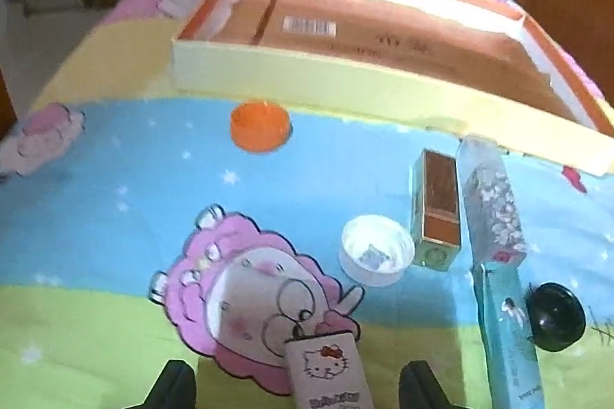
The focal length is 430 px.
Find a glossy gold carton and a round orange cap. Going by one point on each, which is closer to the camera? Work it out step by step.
Glossy gold carton: at (436, 207), depth ≈ 17.8 cm
Round orange cap: at (260, 125), depth ≈ 20.5 cm
Compare the depths: 17.8 < 20.5
Closer to the camera: glossy gold carton
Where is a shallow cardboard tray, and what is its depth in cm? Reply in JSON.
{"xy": [309, 77], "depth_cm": 21.9}
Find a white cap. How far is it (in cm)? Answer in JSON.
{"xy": [375, 252], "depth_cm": 16.8}
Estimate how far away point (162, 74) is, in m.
0.24
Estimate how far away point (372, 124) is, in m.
0.23
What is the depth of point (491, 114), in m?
0.23
